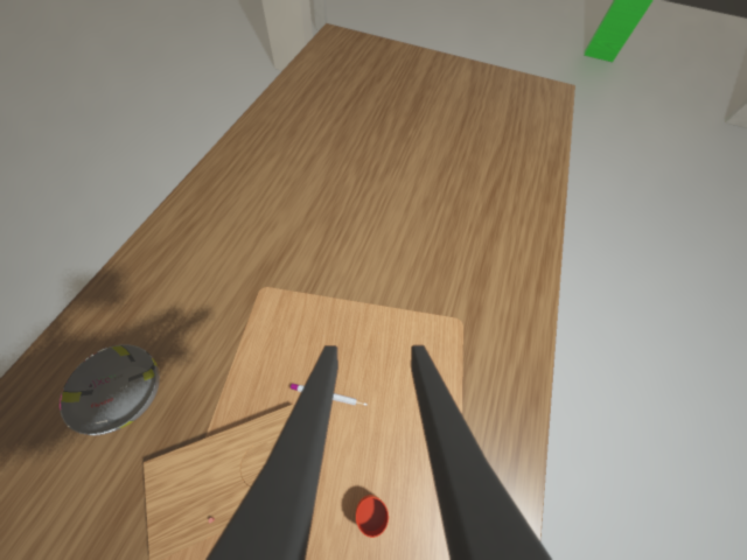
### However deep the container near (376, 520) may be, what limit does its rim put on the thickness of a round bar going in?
3.4 cm

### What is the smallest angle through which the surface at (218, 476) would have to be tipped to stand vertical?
90 deg

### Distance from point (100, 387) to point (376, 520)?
38.9 cm

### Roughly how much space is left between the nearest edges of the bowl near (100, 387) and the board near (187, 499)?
4.8 cm

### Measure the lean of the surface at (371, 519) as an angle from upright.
90 deg

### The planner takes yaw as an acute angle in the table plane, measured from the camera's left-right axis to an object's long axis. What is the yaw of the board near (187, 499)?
22 deg

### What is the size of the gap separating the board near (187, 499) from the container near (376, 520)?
5.2 cm

